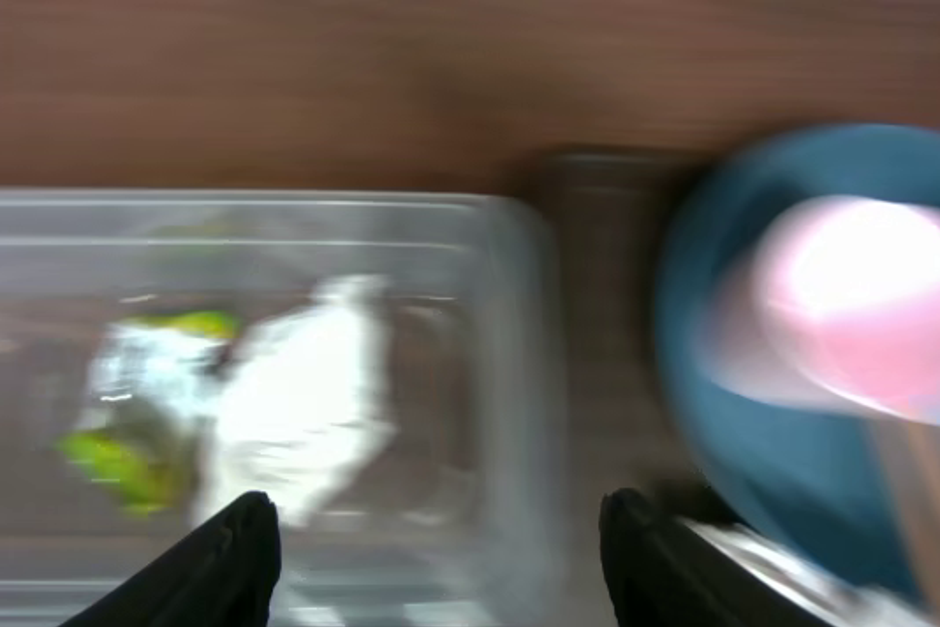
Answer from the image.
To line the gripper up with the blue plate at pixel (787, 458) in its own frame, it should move 0.17 metres to the right and 0.11 metres down.
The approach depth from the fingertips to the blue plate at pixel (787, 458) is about 0.14 metres.
